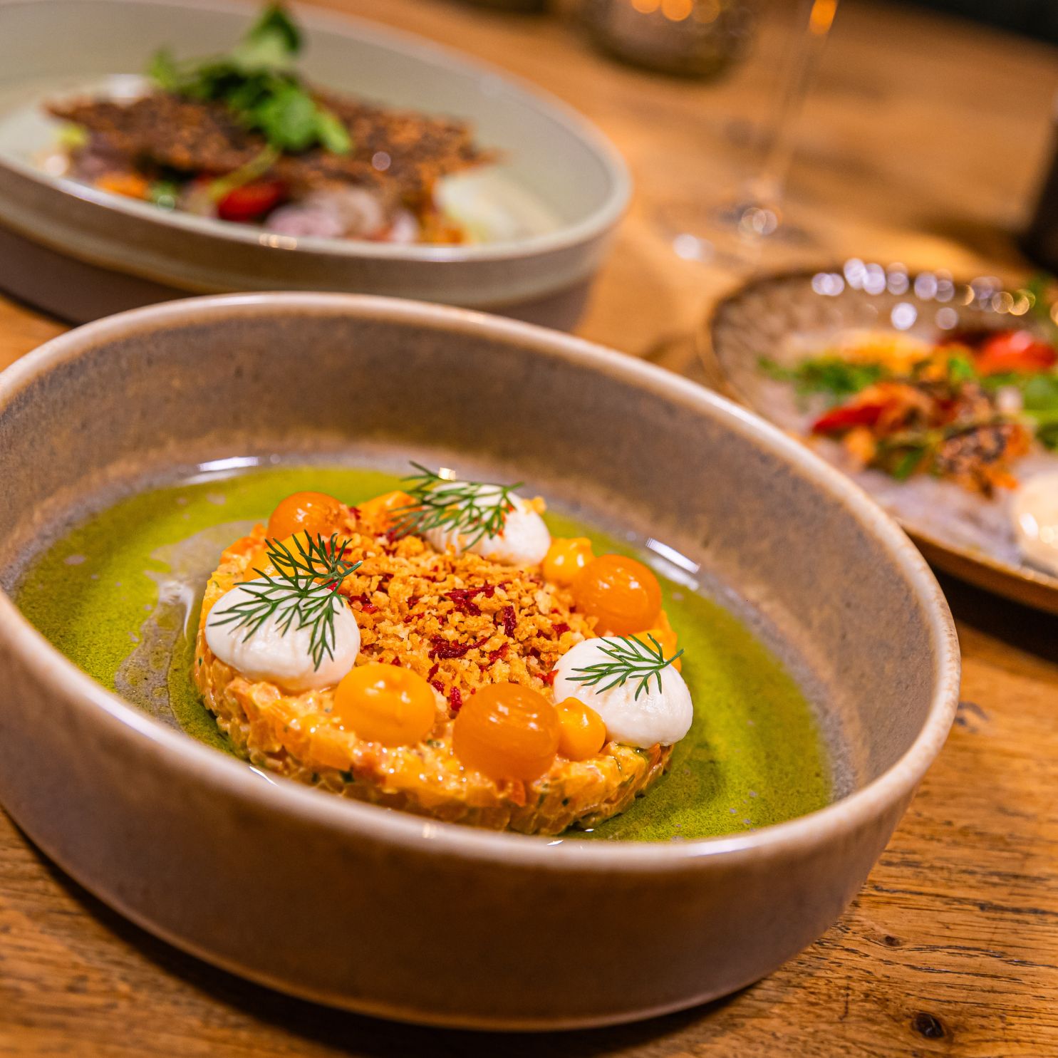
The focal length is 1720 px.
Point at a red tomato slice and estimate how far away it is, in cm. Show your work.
Position in the image: (848, 418)
Endpoints: (811, 427), (888, 406)
Size in the image = √((888 - 811)² + (427 - 406)²) = 80 px
Real size ≈ 2.1 cm
Depth = focal length × real size / size in the image = 1720 × 2.1 / 80 = 45.1 cm
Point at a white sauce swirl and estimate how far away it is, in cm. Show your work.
Position in the image: (281, 647)
Endpoints: (205, 632), (355, 661)
Size in the image = √((355 - 205)² + (661 - 632)²) = 153 px
Real size ≈ 2.6 cm
Depth = focal length × real size / size in the image = 1720 × 2.6 / 153 = 29.2 cm
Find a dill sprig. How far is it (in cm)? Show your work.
Position in the image: (296, 593)
Endpoints: (244, 636), (344, 556)
Size in the image = √((344 - 244)² + (636 - 556)²) = 128 px
Real size ≈ 2.2 cm
Depth = focal length × real size / size in the image = 1720 × 2.2 / 128 = 29.6 cm
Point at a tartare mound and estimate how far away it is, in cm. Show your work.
Position in the image: (456, 661)
Endpoints: (202, 623), (667, 759)
Size in the image = √((667 - 202)² + (759 - 623)²) = 484 px
Real size ≈ 8.4 cm
Depth = focal length × real size / size in the image = 1720 × 8.4 / 484 = 29.9 cm
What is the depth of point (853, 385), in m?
0.47
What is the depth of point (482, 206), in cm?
52.7
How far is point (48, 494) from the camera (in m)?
0.33
